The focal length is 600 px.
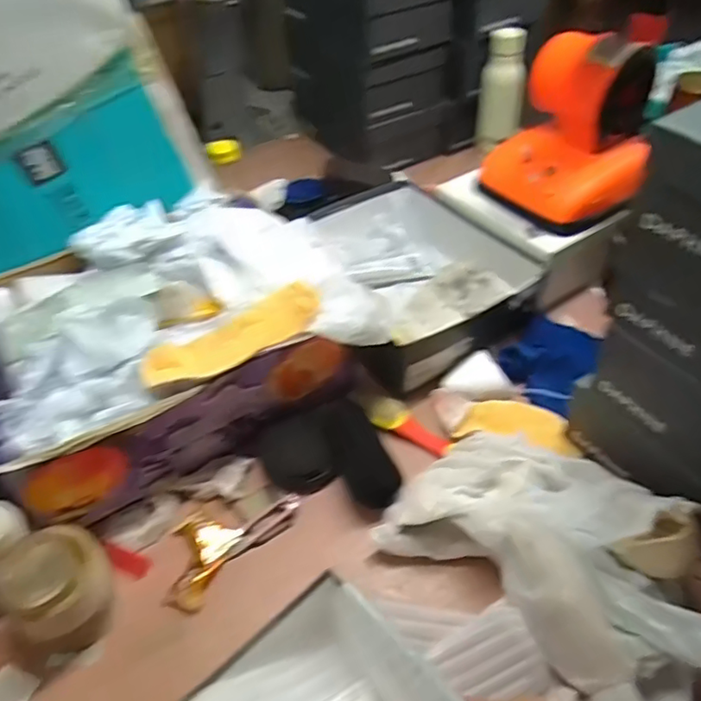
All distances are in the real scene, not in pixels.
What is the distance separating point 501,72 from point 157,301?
0.739m

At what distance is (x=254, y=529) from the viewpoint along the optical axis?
0.640 m

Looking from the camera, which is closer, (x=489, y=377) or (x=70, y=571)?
(x=70, y=571)

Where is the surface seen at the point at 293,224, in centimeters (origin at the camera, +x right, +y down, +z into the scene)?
(-7.2, -15.7, 74.9)

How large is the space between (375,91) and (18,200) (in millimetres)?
600

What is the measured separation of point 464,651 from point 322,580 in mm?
148

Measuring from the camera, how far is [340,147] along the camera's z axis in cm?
115.7

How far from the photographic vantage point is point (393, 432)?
0.719m

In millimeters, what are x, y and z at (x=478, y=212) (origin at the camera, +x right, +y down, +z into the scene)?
(188, -201, 876)

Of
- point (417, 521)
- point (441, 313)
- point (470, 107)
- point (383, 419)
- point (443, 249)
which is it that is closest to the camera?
point (417, 521)

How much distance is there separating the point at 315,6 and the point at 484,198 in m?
0.457

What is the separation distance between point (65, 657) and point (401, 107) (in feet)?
3.101

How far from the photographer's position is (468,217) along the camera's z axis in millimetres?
893

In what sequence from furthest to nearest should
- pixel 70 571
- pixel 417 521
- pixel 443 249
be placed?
1. pixel 443 249
2. pixel 417 521
3. pixel 70 571

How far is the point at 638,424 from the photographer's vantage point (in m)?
0.600

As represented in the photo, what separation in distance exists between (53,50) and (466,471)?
24.36 inches

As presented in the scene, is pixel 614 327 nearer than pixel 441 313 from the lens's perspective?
Yes

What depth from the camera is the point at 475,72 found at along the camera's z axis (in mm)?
1057

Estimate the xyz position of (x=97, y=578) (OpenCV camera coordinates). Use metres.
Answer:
(-0.235, 0.213, 0.557)

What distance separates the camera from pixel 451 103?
42.91 inches

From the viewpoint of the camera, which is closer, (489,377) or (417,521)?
(417,521)

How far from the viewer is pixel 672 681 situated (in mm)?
530

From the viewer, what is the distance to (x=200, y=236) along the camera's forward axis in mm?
706
